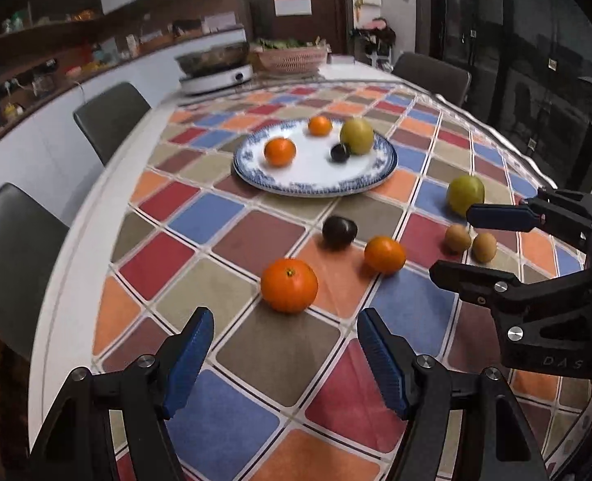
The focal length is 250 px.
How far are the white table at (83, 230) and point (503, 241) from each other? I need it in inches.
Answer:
21.4 inches
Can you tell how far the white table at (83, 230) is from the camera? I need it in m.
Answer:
0.268 meters
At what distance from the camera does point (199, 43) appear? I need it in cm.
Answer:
129.7 centimeters
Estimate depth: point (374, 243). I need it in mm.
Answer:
190 millimeters
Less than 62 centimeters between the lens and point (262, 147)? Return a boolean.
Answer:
True
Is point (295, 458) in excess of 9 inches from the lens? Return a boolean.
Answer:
False
